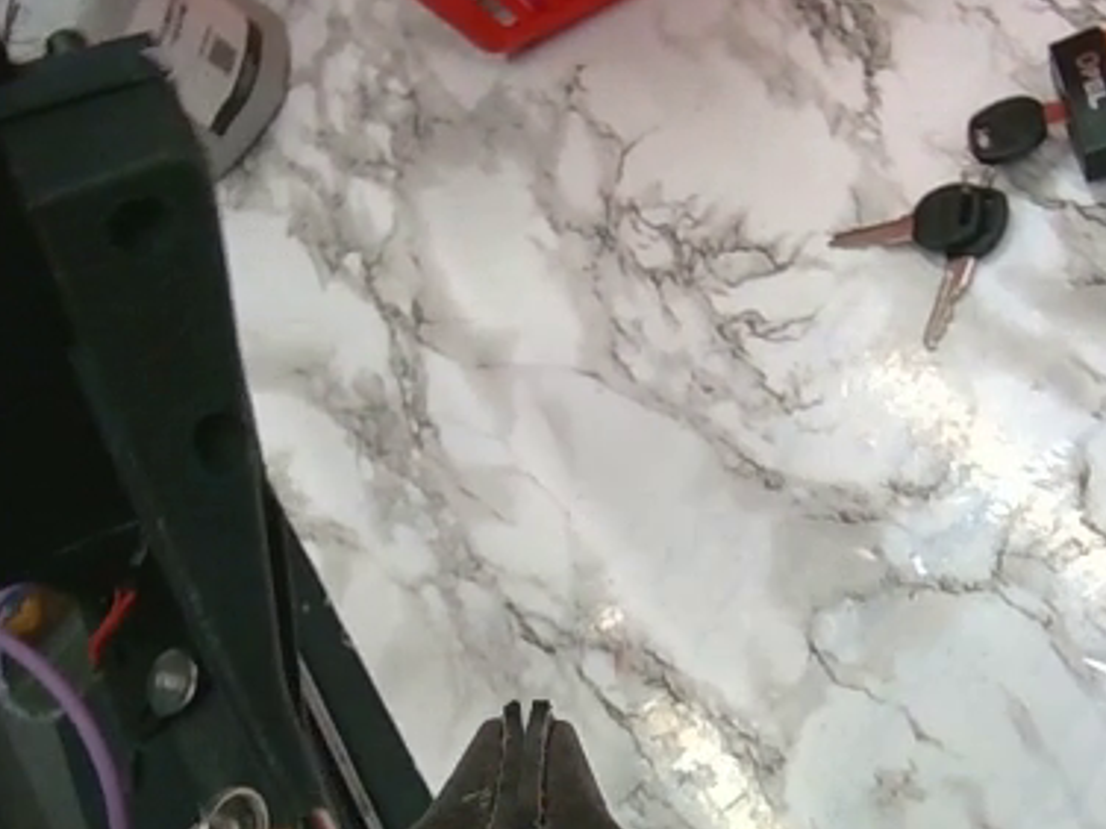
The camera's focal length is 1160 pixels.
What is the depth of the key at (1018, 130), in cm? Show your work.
Actual span ≈ 2.4 cm
Opposite edges: (969, 130), (1048, 130)
Span in the image = 1048 − 969 = 79 px
Distance from the camera = focal length × actual span ÷ span in the image = 1160 × 2.4 ÷ 79 = 35.2 cm
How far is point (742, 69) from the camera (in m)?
0.441
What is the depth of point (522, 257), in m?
0.475
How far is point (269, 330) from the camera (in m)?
0.544
